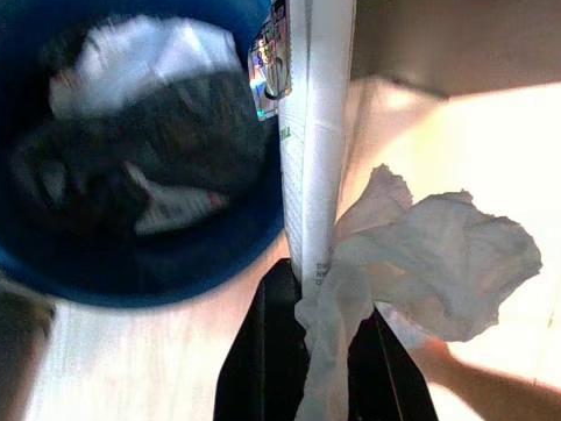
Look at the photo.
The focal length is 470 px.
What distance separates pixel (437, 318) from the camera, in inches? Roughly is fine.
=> ~4 in.
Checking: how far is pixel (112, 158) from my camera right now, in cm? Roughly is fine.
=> ~39 cm.
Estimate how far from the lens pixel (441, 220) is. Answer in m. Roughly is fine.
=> ~0.10 m.
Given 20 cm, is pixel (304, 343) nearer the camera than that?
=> Yes.
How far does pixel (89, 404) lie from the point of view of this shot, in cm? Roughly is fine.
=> ~60 cm.
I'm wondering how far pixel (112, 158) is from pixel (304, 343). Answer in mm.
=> ~357 mm.
